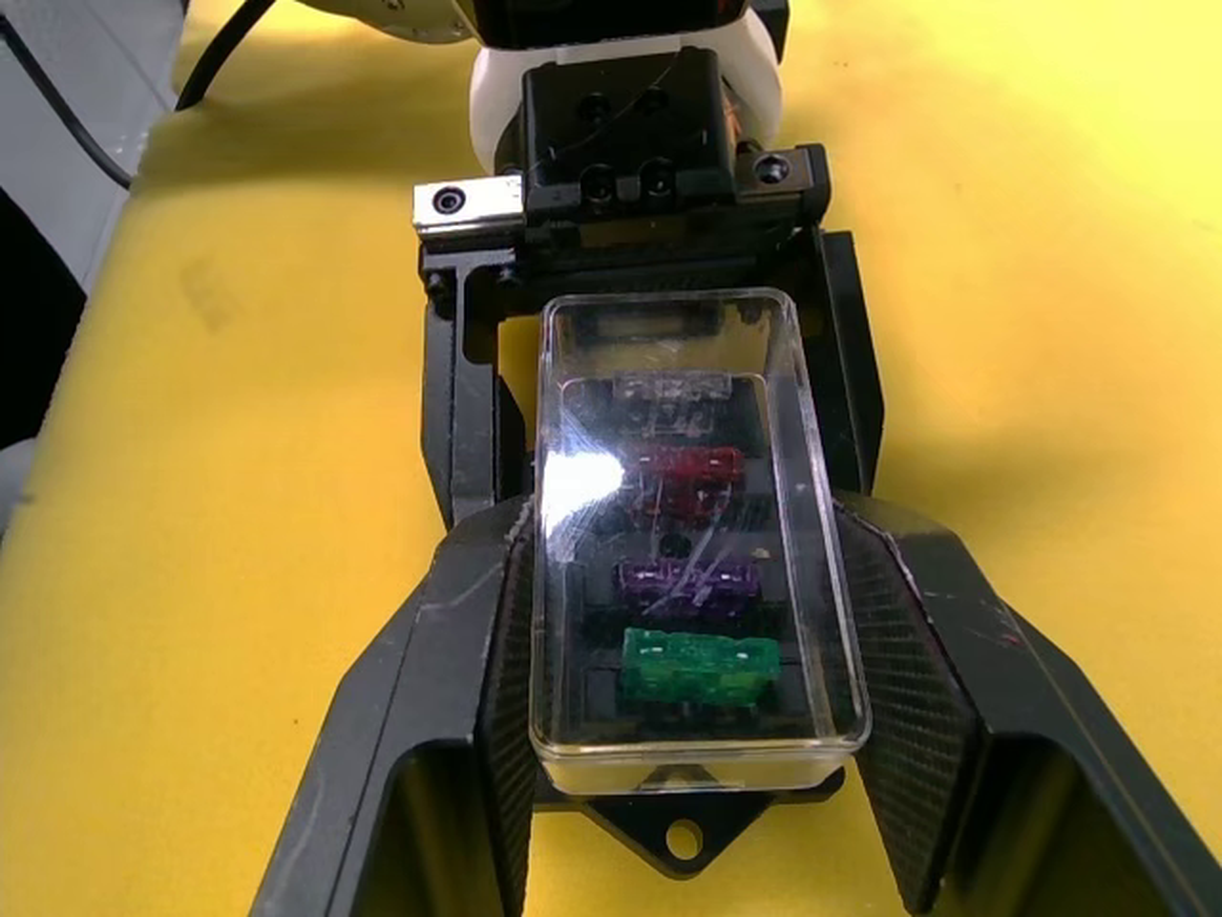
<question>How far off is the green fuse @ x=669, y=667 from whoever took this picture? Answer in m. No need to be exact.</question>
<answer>~0.08 metres</answer>
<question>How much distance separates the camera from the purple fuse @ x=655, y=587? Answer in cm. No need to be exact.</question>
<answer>~9 centimetres</answer>
